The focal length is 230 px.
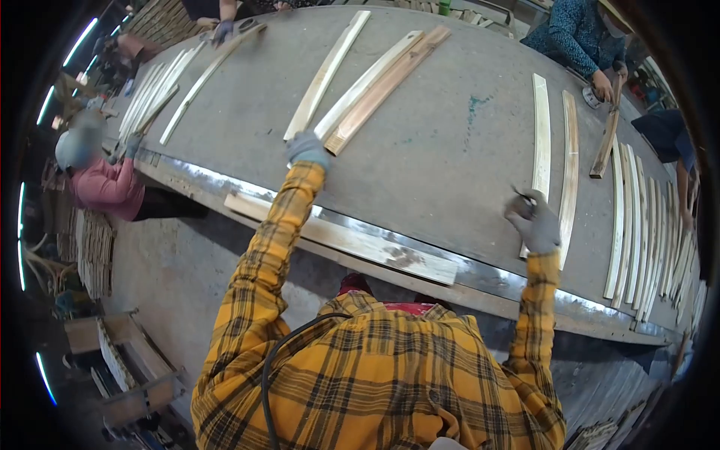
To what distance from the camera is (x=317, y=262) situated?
1316mm

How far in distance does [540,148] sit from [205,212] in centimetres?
199.1

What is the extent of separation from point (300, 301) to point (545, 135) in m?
1.457

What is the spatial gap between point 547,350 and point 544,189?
379mm

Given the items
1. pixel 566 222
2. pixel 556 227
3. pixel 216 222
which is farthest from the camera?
pixel 216 222

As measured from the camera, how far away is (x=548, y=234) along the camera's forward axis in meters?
0.293

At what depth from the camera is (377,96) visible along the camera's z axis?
52.7cm

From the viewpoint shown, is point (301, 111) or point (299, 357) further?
point (301, 111)

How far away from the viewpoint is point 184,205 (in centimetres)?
147.6

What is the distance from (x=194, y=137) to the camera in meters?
0.640

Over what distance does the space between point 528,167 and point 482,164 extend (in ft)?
0.473

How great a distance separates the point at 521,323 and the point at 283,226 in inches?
18.03

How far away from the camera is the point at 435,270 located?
1.493ft

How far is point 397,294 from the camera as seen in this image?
4.200ft

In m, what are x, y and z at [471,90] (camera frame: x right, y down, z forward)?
(0.301, -0.375, 0.503)

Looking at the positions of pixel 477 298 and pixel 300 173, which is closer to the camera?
pixel 300 173

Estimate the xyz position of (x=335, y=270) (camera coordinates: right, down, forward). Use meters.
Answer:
(-0.161, 0.265, 1.346)

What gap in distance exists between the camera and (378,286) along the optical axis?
130.7 cm

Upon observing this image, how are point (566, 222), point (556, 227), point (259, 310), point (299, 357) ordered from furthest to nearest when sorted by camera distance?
point (566, 222)
point (556, 227)
point (259, 310)
point (299, 357)

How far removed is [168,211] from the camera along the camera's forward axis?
1.531 m

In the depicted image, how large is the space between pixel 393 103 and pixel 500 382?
616mm

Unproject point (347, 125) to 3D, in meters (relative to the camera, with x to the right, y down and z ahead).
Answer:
(-0.038, -0.245, 0.526)

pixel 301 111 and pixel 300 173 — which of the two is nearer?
pixel 300 173
